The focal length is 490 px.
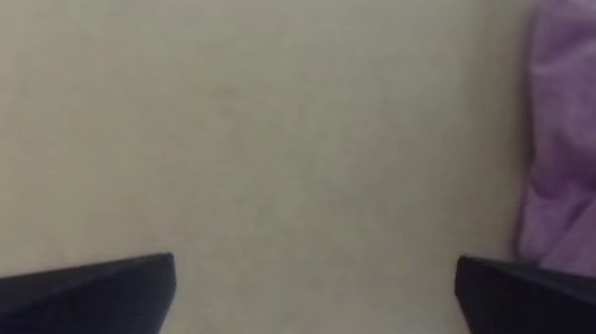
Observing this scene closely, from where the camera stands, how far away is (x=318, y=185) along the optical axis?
21.6cm

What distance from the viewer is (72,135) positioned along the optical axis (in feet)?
0.682

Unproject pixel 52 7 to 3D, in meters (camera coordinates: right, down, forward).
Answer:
(-0.126, -0.080, 0.216)

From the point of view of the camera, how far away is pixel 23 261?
0.196 meters

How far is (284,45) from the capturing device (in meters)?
0.226

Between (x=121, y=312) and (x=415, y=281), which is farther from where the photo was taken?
(x=415, y=281)

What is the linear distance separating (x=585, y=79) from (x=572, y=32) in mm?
30

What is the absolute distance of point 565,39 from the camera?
224 millimetres

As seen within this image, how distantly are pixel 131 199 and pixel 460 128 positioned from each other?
159 millimetres

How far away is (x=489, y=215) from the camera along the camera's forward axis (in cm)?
22.4

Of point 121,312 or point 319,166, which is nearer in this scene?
point 121,312

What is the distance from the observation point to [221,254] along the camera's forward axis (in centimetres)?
20.7

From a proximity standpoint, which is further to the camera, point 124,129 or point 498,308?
point 124,129

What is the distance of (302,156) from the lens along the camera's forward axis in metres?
0.217

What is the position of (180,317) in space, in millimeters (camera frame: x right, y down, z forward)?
(-51, 66, 201)

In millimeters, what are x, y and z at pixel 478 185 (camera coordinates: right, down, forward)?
(88, 10, 226)

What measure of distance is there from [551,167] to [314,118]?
11.9 centimetres

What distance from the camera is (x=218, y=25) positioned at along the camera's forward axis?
0.224 meters

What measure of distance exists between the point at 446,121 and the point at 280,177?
0.279ft

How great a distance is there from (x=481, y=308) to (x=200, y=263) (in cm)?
13.8

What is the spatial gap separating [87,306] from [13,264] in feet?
0.518
